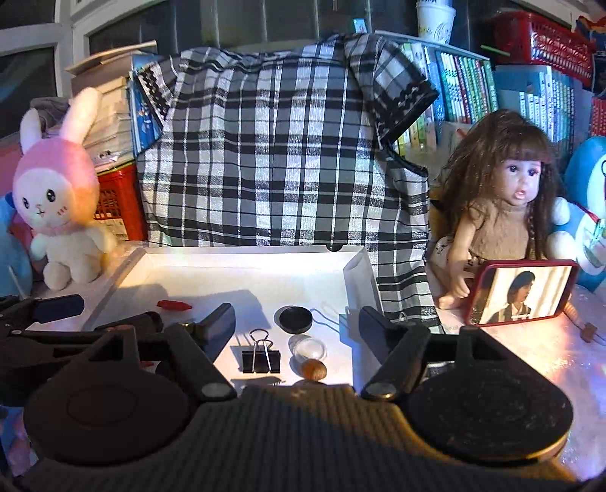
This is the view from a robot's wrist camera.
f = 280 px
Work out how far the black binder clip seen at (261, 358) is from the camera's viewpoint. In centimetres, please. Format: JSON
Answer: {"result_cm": 23.7}
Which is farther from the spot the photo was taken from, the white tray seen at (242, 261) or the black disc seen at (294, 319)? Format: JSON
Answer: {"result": "white tray"}
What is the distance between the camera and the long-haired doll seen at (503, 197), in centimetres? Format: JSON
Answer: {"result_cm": 26.1}
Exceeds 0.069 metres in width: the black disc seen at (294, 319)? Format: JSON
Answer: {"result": false}
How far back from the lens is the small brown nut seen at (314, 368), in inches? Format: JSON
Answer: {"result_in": 8.6}
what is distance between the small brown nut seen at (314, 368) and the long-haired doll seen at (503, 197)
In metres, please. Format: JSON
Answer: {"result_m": 0.275}
